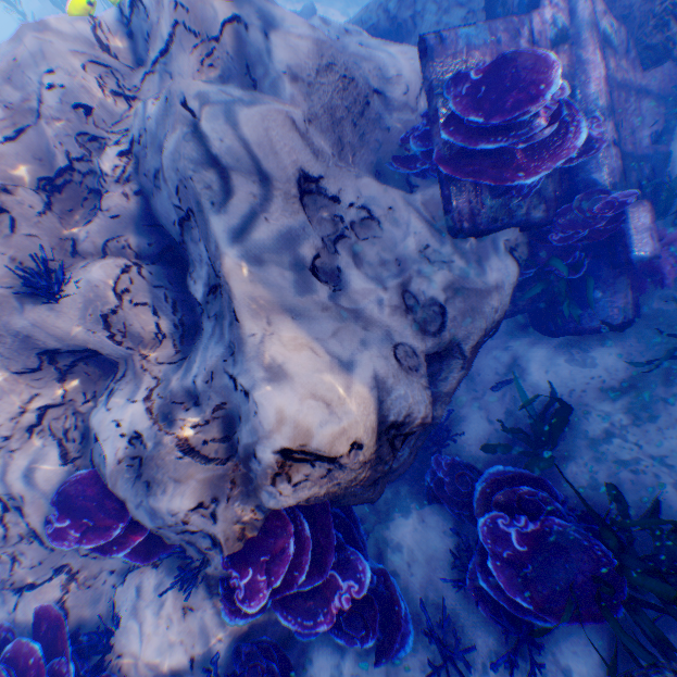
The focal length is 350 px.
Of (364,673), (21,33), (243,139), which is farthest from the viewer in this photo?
(21,33)

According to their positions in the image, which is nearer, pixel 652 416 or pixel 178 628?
pixel 178 628

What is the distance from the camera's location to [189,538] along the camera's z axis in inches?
138

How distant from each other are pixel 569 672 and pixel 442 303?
372 centimetres

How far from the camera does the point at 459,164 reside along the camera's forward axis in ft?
14.7

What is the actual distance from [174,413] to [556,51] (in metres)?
6.84

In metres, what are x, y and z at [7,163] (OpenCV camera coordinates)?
(-3.87, -2.04, 4.08)

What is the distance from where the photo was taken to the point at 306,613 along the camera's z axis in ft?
11.3

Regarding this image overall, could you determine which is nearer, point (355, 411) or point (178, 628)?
point (355, 411)

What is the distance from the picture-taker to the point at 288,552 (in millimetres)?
3314

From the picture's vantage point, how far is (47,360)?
3.91 meters

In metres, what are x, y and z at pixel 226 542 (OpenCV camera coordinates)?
(-1.07, 1.95, 3.30)

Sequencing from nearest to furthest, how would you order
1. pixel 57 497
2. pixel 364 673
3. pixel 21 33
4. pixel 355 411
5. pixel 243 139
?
1. pixel 355 411
2. pixel 243 139
3. pixel 364 673
4. pixel 57 497
5. pixel 21 33

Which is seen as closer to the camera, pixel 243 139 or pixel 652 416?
pixel 243 139

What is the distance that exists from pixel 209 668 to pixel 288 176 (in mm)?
5171

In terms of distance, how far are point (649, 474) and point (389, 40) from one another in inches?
355

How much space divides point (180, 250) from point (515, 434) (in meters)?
5.22

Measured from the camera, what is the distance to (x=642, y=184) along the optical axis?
18.7 feet

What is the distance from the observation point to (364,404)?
10.4 feet

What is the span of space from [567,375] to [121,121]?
7.13 m

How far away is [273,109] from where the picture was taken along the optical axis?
11.8 ft

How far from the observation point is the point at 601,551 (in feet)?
9.96

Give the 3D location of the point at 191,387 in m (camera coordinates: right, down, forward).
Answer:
(-1.59, 0.53, 3.75)
